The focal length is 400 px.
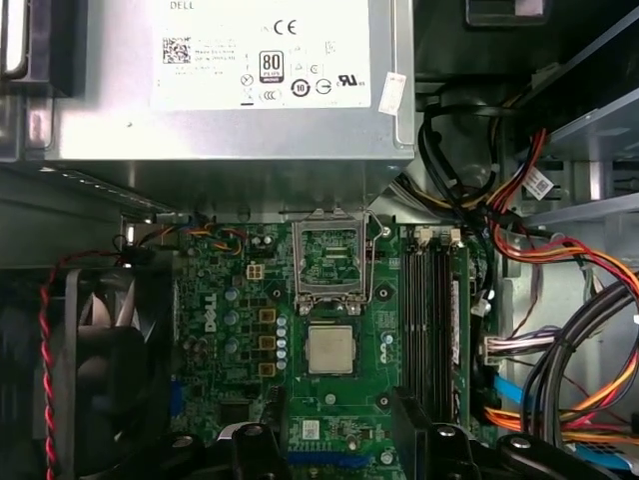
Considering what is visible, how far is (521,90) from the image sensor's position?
283mm

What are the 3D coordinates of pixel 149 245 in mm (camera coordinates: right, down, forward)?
(-107, 0, 247)

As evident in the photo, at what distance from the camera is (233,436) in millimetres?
105

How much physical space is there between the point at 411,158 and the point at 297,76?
0.051 metres

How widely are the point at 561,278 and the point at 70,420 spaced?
0.315 meters

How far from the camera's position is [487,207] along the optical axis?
251 mm

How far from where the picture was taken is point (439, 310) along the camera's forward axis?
275 mm

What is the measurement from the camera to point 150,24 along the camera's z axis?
0.464 feet

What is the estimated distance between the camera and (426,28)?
0.701 feet

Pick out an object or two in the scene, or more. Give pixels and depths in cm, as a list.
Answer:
- green motherboard (224, 331): 27.8 cm

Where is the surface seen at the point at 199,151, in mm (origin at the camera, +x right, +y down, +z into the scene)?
(-43, -33, 140)

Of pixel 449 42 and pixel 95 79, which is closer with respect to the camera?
pixel 95 79

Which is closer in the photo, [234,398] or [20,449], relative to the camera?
[20,449]

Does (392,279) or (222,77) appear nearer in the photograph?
(222,77)

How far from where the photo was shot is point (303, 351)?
27.4 cm

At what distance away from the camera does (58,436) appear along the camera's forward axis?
12.9 centimetres

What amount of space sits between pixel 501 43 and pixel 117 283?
25.8cm

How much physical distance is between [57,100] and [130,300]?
10.4 cm
